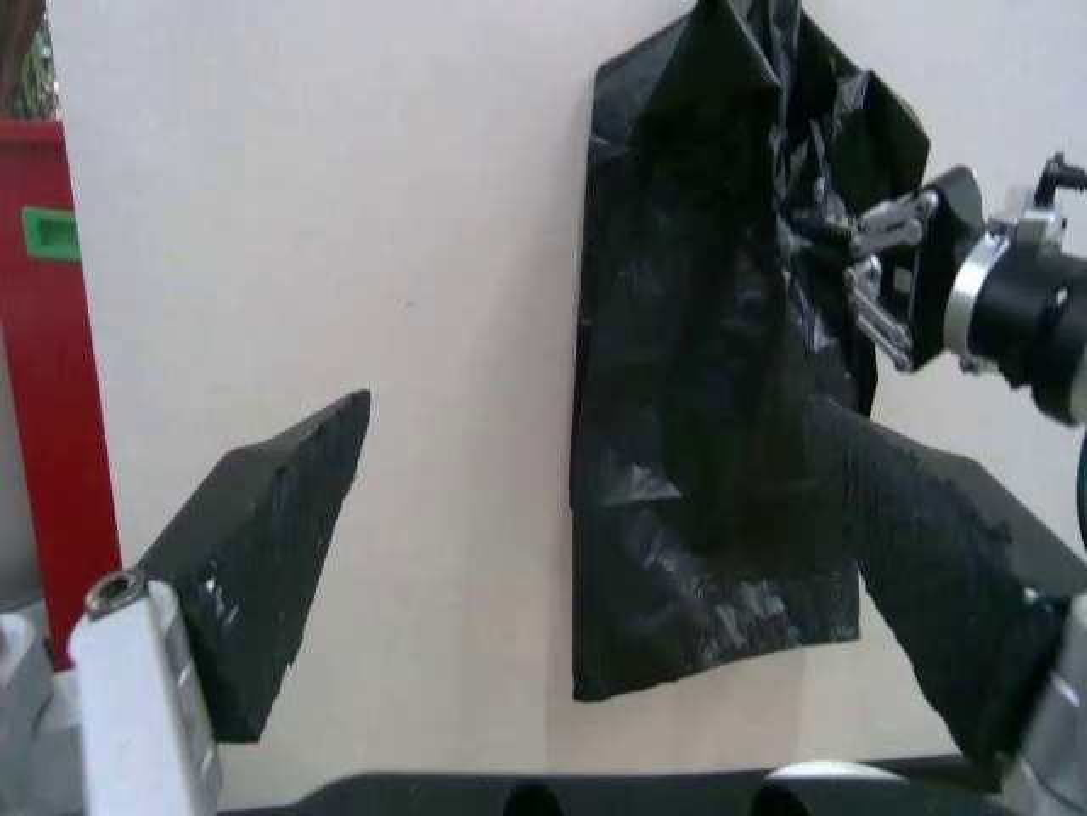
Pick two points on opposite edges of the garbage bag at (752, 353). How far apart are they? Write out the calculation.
Real span ≈ 27.0 cm
Edges: (578, 343), (873, 360)
Span in the image = sqrt((873 - 578)^2 + (360 - 343)^2) = 295 px
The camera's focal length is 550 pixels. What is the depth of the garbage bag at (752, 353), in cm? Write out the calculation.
Depth = focal length * real span / span in the image = 550 * 27.0 / 295 = 50.3 cm
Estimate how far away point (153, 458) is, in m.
0.51
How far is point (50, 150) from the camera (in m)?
0.56
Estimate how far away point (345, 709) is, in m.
0.60
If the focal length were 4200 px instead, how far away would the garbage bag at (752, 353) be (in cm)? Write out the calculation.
Depth = focal length * real span / span in the image = 4200 * 27.0 / 295 = 384.4 cm
